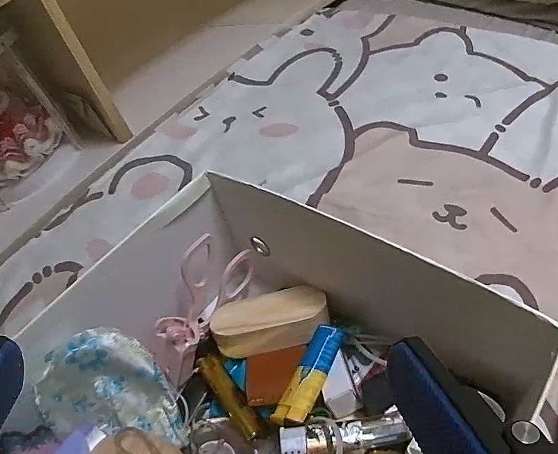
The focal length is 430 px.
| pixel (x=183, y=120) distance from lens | 56 cm |
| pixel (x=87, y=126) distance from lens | 57 cm |
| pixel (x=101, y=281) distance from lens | 27 cm |
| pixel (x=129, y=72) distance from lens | 75 cm |
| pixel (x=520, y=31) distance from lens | 56 cm |
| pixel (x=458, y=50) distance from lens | 56 cm |
